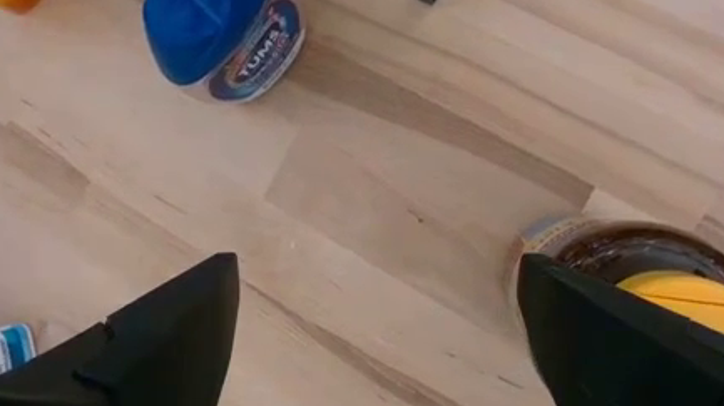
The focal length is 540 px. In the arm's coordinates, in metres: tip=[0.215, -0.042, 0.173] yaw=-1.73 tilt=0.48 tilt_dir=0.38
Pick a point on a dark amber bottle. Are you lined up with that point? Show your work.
Dark amber bottle: at (659, 286)
Going straight down, the gripper lands at: (444, 230)
Offset right in the picture ≈ 0.066 m
Offset up in the picture ≈ -0.009 m
Picture right, in the arm's axes = (cos(yaw), sin(yaw)) = (cos(-1.73), sin(-1.73)) = (-0.159, -0.987)
Picture up, in the arm's axes = (-sin(yaw), cos(yaw)) = (0.987, -0.159)
Move = offset right × picture right + offset up × picture up = 0.066 × (-0.159, -0.987) + (-0.009) × (0.987, -0.159) = (-0.019, -0.064) m
Goal = tip + move = (0.215, -0.042) + (-0.019, -0.064) = (0.196, -0.106) m
Length of the move = √((-0.019)² + (-0.064)²) = 0.067 m
Lined up (within 0.02 m)? 0.067 ≥ 0.02, so no
